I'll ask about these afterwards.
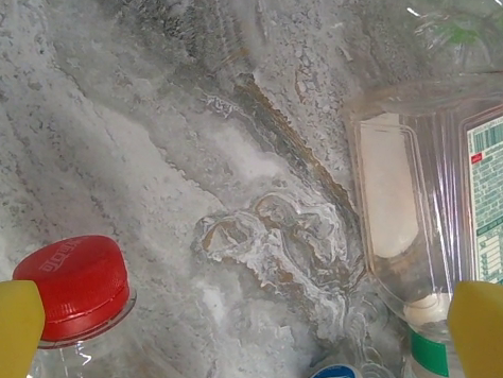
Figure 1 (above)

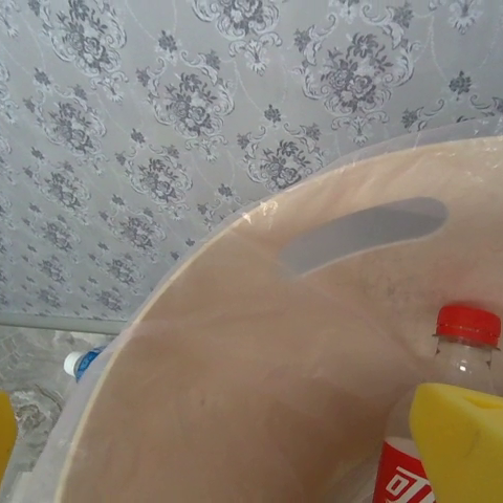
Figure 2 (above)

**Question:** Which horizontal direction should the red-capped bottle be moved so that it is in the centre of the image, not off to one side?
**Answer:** left

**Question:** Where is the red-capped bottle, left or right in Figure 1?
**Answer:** left

